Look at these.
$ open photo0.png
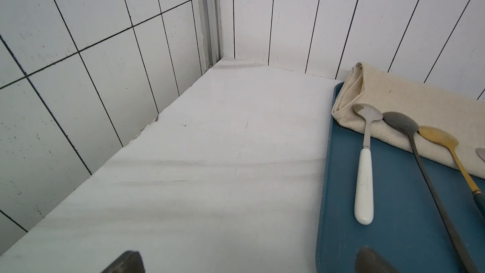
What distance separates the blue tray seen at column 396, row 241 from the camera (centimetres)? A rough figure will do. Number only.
19
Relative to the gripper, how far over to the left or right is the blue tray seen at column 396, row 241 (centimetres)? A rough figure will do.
14 right
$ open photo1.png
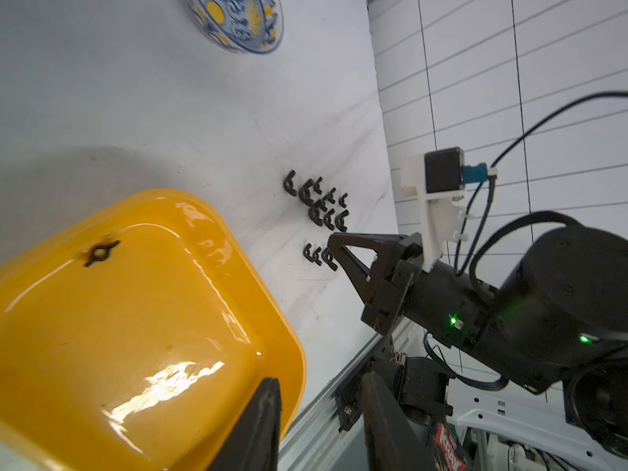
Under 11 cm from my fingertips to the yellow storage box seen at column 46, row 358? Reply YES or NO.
NO.
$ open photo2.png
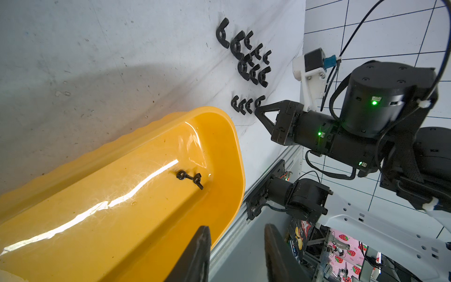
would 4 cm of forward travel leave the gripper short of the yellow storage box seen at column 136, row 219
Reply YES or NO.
YES.
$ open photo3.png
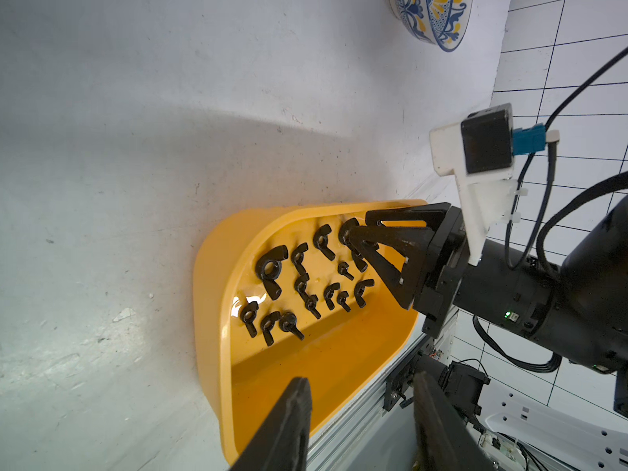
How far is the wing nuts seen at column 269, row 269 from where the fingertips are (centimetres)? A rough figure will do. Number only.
13
